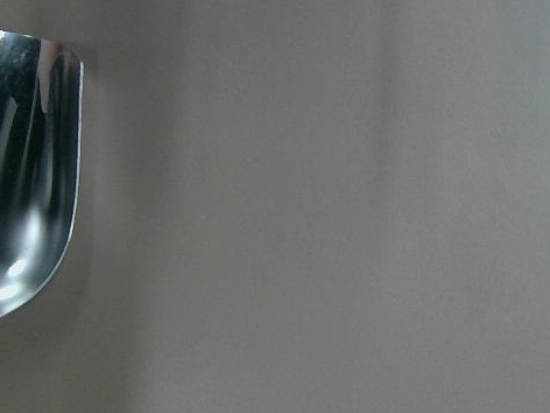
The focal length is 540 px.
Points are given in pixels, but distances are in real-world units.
The spot at pixel (258, 81) lies at a distance from the spot at pixel (421, 48) of about 3.7 in.
The spot at pixel (314, 76) lies at a distance from the spot at pixel (182, 344) of about 6.4 in.
The spot at pixel (308, 95) lies at a distance from the spot at pixel (6, 20) of about 6.5 in.
Measured from the camera, the spot at pixel (421, 48) is 11.9 in away.
In this image, the depth of the spot at pixel (314, 76) is roughly 11.7 in.
Seen from the camera, the spot at pixel (6, 20) lies at a depth of 11.1 in.
